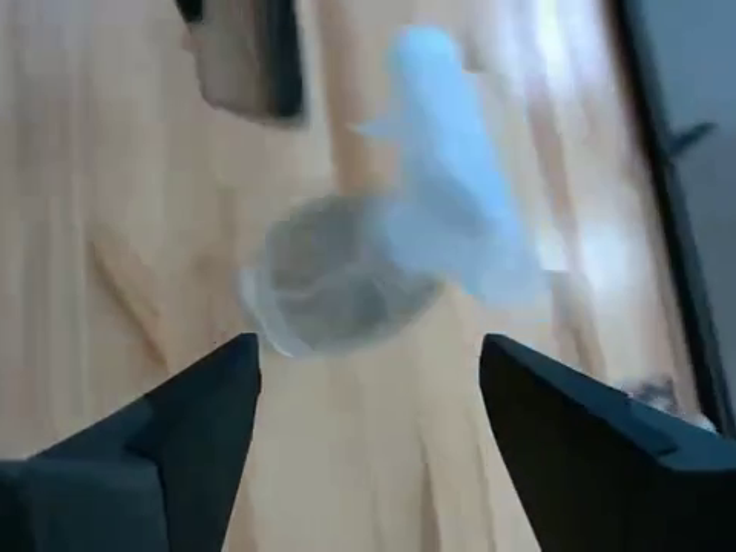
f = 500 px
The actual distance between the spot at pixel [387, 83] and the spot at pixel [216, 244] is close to 20.4 cm.
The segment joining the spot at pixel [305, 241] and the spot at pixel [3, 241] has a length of 20.3 cm.
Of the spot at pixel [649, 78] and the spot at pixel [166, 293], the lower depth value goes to the spot at pixel [166, 293].
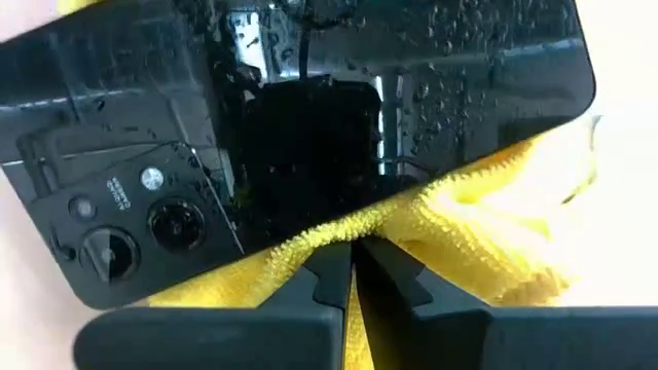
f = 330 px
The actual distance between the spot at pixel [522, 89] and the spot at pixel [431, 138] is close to 2.8 cm.
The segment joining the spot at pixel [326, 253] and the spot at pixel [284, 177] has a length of 2.4 cm.
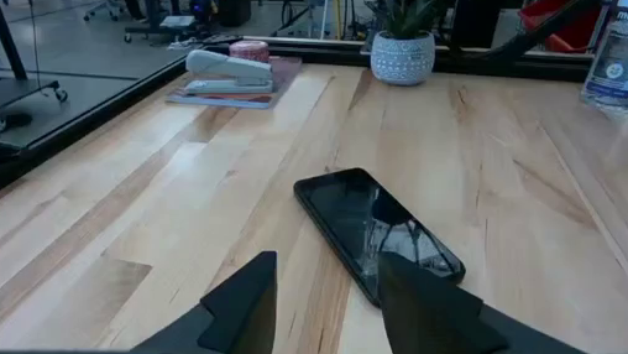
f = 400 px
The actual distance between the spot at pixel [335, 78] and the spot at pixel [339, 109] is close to 11.8 cm.
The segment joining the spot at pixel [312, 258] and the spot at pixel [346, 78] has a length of 39.1 cm.
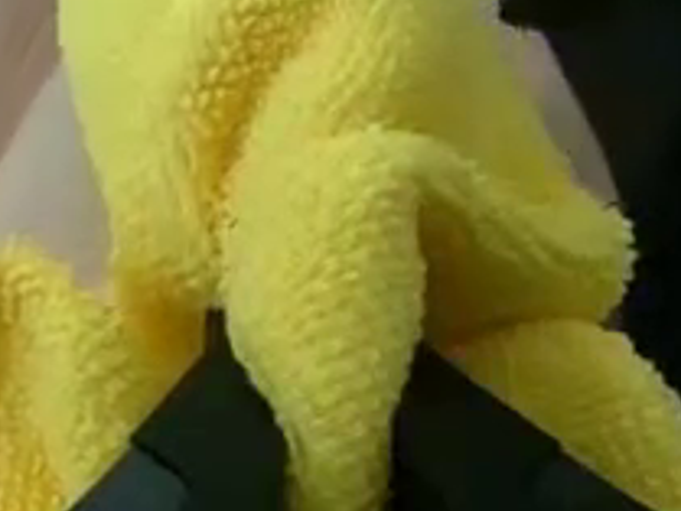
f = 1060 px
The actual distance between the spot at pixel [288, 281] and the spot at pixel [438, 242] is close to 1.5 cm.
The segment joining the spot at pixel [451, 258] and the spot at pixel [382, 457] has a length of 2.1 cm.
